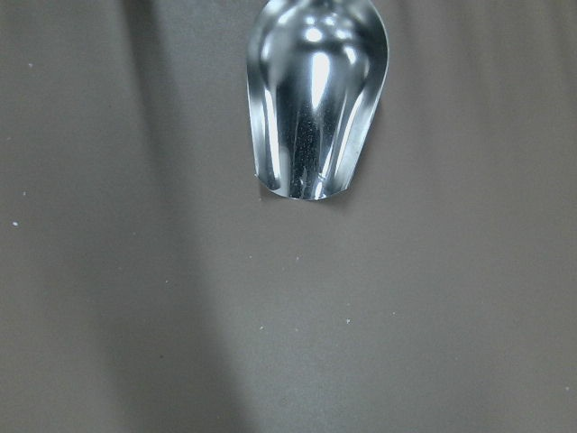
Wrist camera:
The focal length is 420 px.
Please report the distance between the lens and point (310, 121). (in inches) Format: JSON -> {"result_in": 11.9}
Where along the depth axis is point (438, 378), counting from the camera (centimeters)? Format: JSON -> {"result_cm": 33.2}
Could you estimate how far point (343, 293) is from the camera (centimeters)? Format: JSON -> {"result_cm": 32.7}
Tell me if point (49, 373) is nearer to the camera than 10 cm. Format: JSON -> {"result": false}
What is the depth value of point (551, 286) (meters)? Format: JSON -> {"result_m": 0.335}
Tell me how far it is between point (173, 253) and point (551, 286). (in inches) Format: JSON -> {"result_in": 11.9}
